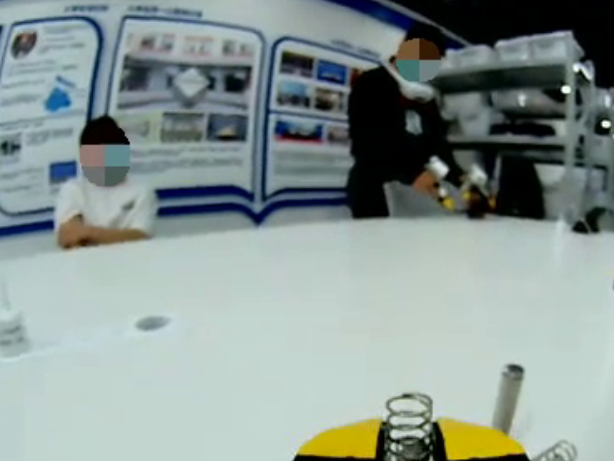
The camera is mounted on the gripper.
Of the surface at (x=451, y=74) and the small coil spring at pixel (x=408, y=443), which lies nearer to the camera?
Looks like the small coil spring at pixel (x=408, y=443).
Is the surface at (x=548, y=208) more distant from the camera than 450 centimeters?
No
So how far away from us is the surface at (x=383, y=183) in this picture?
It's about 137.2 centimeters away.
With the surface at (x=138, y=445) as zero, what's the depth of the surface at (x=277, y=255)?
The surface at (x=277, y=255) is 50.1 centimeters farther back.
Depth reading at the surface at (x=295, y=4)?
The camera is 212.1 centimeters from the surface at (x=295, y=4).
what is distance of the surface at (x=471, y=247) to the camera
The surface at (x=471, y=247) sits about 73.5 centimeters away.
